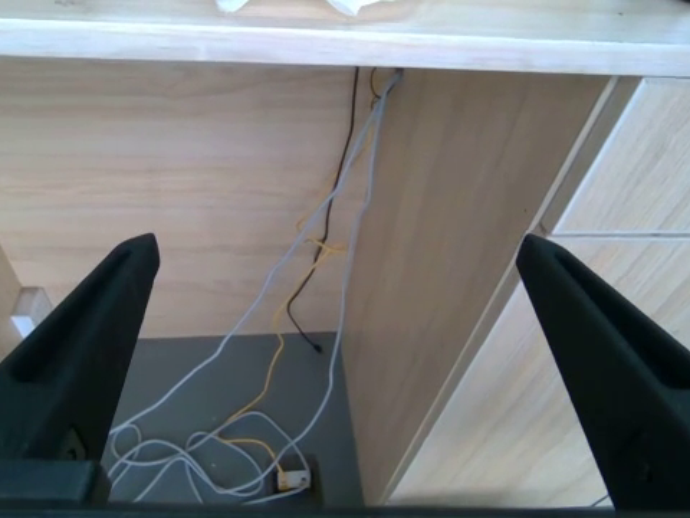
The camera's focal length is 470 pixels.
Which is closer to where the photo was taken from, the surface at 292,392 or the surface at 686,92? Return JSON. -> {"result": "surface at 686,92"}
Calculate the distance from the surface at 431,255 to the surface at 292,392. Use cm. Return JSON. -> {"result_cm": 63.0}
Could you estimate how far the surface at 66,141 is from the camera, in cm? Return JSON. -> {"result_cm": 77.5}
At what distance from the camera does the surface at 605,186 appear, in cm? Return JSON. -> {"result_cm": 38.8}
